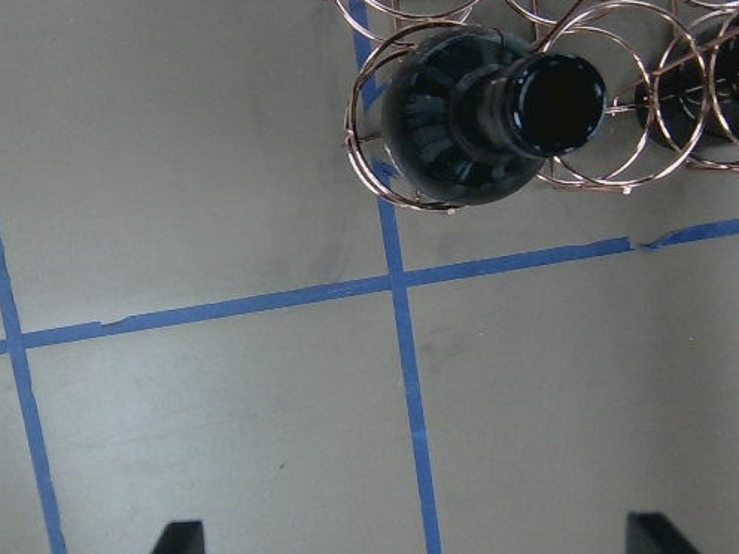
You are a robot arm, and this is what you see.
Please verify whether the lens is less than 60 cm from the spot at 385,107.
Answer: Yes
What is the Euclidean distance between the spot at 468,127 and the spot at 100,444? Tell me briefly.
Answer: Around 33.3 cm, point to point.
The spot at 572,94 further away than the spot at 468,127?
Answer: No
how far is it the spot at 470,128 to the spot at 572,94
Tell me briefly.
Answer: The distance is about 5.8 cm.
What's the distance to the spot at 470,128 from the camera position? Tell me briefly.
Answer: Maybe 24.0 cm.
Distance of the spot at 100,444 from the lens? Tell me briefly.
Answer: Approximately 44.4 cm.
